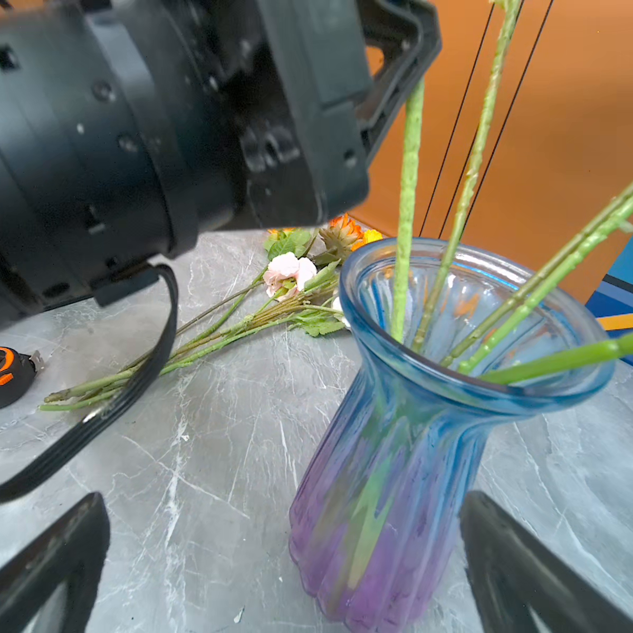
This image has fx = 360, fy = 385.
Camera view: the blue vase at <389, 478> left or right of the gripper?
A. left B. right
B. right
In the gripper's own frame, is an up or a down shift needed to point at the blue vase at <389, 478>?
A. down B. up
A. down
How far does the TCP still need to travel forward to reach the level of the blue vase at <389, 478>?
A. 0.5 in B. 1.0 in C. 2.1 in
C. 2.1 in
